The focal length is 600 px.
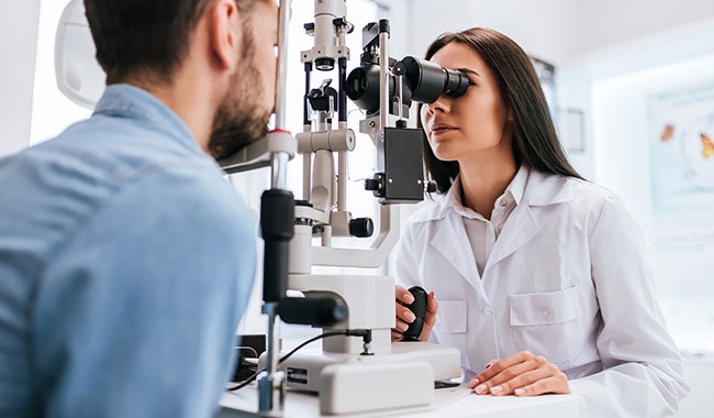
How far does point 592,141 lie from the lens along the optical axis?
269 centimetres

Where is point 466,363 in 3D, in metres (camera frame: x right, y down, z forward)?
(0.26, 0.37, 1.44)

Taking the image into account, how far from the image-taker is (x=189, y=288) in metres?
0.50

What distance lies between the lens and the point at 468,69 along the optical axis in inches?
56.7

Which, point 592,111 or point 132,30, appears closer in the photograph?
point 132,30

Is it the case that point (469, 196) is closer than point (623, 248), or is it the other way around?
point (623, 248)

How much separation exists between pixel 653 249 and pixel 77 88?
2223 millimetres

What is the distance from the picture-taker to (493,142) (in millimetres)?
1464

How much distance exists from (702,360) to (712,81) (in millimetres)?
1066

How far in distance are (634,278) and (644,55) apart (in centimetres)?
155

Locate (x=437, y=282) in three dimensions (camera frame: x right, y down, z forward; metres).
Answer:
(0.21, 0.19, 1.54)

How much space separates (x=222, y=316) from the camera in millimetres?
542

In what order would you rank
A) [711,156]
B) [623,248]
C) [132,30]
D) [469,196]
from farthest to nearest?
[711,156], [469,196], [623,248], [132,30]

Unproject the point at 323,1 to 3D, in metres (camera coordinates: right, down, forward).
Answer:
(-0.06, -0.36, 1.05)

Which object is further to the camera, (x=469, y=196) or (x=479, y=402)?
(x=469, y=196)

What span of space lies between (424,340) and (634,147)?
1.78 metres

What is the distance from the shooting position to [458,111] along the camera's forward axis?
1407 mm

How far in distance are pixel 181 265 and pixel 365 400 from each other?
342 millimetres

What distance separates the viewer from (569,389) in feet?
3.37

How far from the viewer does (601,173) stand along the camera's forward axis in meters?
2.71

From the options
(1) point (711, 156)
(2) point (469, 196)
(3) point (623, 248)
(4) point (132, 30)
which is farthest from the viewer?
(1) point (711, 156)

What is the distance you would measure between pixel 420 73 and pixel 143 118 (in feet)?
1.87

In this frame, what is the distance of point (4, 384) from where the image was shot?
49 centimetres
